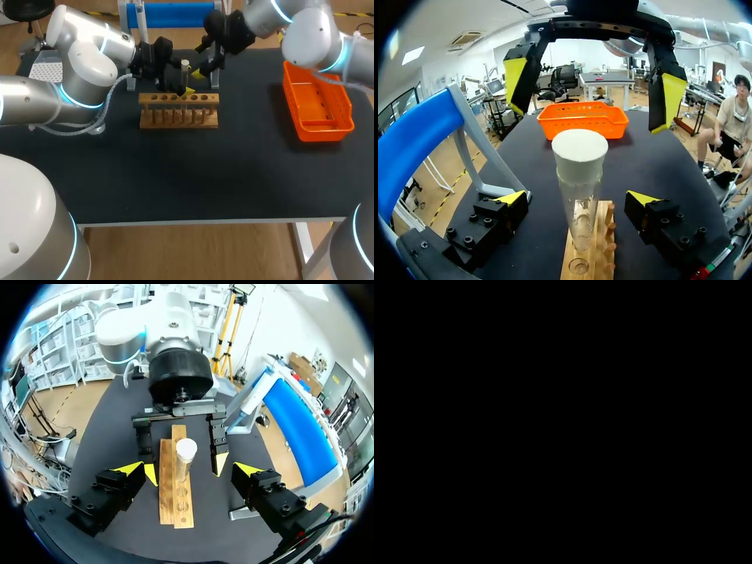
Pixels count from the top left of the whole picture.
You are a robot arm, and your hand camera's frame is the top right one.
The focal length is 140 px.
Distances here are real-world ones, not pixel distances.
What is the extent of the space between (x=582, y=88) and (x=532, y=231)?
12.993ft

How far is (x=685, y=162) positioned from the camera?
0.920 feet

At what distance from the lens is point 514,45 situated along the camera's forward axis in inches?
170.92

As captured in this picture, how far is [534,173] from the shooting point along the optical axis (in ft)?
1.135

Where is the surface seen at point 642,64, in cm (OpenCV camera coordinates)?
(285.9, -290.2, 387.6)

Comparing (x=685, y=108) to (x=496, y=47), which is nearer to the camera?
(x=685, y=108)

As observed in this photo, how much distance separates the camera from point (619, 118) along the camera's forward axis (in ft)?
1.585

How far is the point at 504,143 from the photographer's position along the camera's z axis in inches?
19.75

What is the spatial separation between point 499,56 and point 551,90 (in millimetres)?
4669

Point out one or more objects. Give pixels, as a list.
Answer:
- tube (579, 204)

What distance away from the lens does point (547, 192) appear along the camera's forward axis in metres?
0.289

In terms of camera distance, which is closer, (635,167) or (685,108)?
(635,167)

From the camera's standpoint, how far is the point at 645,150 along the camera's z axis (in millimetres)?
360

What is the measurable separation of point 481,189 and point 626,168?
1.260ft

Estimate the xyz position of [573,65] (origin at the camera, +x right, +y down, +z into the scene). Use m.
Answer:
(0.177, -1.785, 2.882)

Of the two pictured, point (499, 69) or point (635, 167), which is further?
point (499, 69)

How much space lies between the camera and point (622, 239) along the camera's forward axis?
0.172 metres

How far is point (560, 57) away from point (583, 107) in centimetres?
479.3
